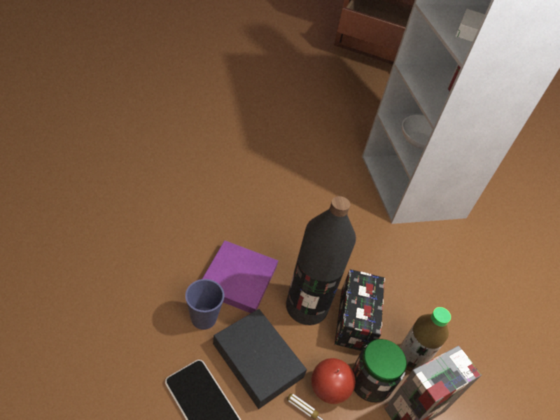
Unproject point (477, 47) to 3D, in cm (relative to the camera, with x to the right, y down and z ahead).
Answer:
(34.1, -27.9, 87.6)

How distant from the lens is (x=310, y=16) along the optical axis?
1861mm

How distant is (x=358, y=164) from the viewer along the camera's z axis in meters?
1.348

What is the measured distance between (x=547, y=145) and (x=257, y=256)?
1004 millimetres

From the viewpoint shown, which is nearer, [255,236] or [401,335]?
[401,335]

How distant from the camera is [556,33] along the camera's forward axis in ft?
2.912

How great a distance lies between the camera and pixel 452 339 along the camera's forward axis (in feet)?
3.371

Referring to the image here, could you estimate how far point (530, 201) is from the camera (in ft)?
4.397

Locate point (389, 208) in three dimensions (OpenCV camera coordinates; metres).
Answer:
(0.268, -0.003, 1.244)

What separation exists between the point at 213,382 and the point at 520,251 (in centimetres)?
78.9

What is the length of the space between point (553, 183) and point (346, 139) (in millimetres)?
583

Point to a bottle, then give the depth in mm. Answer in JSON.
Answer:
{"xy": [425, 338], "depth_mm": 886}

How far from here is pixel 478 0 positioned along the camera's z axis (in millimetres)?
1072

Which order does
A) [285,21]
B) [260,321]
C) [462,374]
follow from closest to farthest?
[462,374] < [260,321] < [285,21]

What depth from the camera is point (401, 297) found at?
107.9cm

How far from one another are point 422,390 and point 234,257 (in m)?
0.457

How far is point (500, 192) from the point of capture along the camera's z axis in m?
1.350
